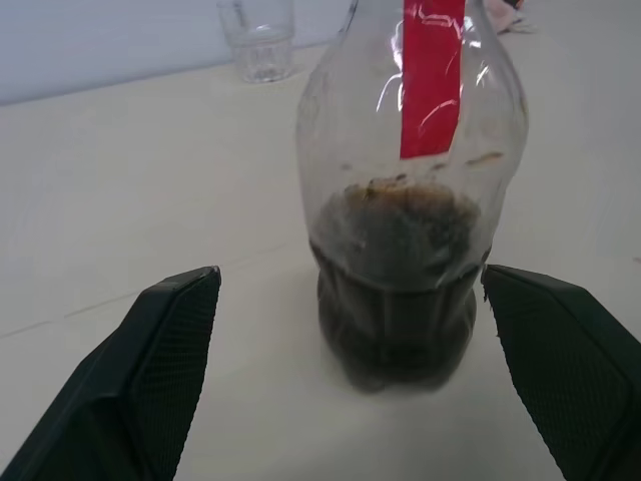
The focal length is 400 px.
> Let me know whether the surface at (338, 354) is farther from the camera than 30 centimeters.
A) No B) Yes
A)
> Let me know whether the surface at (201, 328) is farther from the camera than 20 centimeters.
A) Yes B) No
B)
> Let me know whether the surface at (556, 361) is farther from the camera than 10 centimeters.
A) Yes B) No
B)
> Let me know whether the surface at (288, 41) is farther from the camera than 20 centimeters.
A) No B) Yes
B)
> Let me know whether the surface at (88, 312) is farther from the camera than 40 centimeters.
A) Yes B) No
B)
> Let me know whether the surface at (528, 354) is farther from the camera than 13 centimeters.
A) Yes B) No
B)
